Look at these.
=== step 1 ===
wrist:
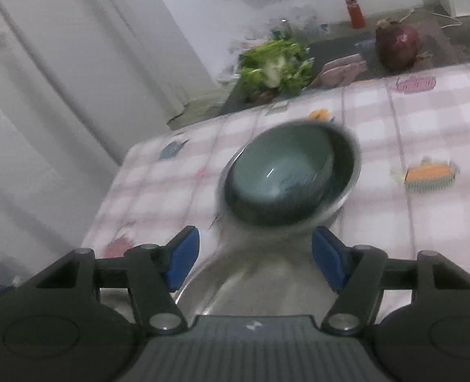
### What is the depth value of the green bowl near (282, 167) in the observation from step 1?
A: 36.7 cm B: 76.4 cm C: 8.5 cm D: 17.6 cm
A

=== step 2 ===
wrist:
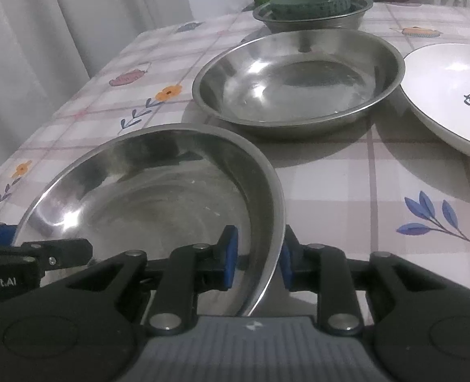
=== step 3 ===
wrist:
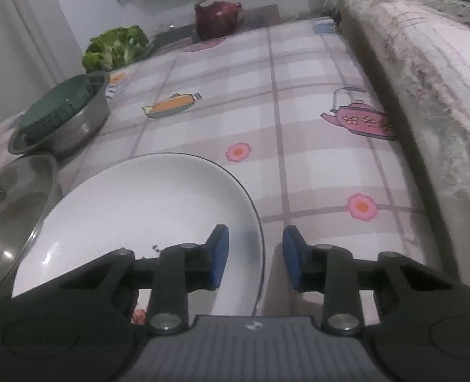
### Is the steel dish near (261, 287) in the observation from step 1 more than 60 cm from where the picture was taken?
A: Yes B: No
B

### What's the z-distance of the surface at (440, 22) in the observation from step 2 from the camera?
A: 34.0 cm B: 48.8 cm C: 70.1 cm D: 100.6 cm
A

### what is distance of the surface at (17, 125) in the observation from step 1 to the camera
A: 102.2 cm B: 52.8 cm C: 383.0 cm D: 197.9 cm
A

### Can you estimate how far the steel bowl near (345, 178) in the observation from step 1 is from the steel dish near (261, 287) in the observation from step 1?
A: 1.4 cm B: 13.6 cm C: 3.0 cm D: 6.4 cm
B

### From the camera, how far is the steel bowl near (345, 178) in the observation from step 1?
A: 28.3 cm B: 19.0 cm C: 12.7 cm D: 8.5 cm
A

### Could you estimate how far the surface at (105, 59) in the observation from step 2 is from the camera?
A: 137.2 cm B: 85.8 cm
A

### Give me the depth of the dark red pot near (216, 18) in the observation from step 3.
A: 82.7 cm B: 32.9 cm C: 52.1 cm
C

